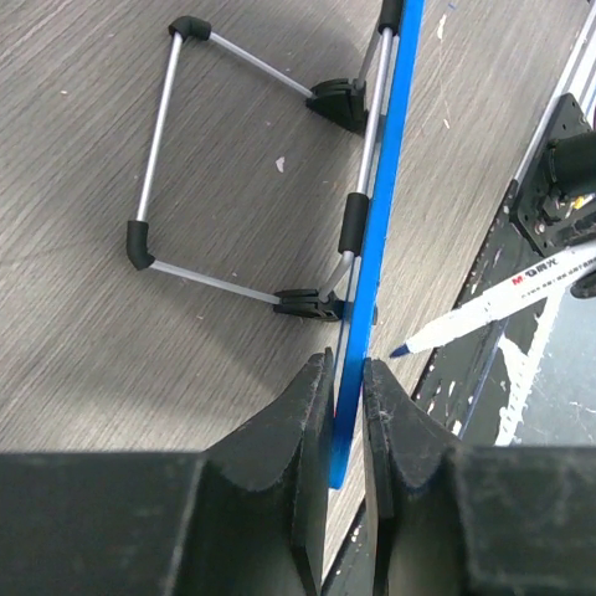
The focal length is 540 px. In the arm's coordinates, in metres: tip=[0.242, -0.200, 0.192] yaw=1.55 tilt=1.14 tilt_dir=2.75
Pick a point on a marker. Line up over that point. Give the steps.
Marker: pixel (545, 279)
Spot straight below the gripper: (139, 370)
Gap right in the image: about 0.054 m
Gap up in the image: about 0.026 m
Image right, in the arm's axes = (cos(yaw), sin(yaw)) = (cos(1.55), sin(1.55)) = (0.021, 1.000)
Image up, in the arm's axes = (-sin(yaw), cos(yaw)) = (-1.000, 0.021)
Move = gap right * image right + gap up * image up = 0.054 * (0.021, 1.000) + 0.026 * (-1.000, 0.021) = (-0.025, 0.055) m
New position = tip + move = (0.242, -0.200) + (-0.025, 0.055) = (0.217, -0.145) m
Distance to move = sqrt((-0.025)^2 + 0.055^2) = 0.060 m
Lined up before the move (within 0.02 m)? 0.060 >= 0.02, so no
